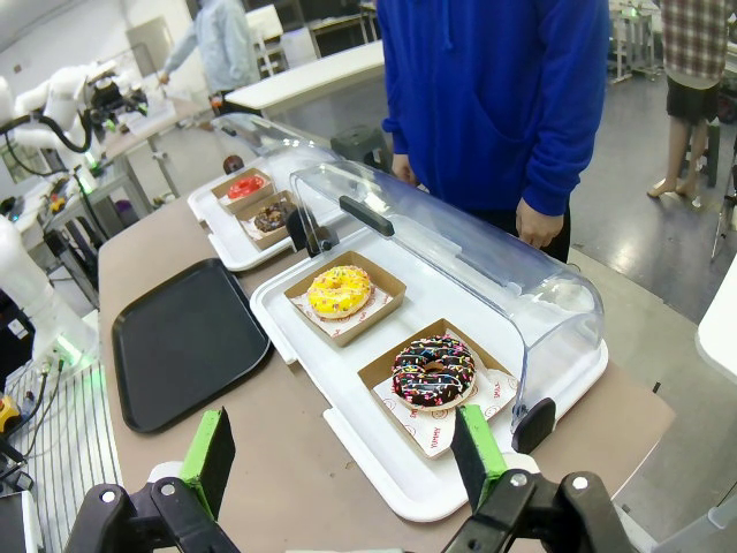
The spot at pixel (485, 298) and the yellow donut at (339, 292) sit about 29 centimetres from each other.
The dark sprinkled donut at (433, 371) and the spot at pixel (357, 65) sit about 198 centimetres from each other.
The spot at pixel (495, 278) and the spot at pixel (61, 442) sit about 93 centimetres from each other.
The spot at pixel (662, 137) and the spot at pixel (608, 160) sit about 69 centimetres from each other.
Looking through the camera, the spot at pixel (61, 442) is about 69 centimetres away.
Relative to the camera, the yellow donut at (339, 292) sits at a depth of 58 centimetres.
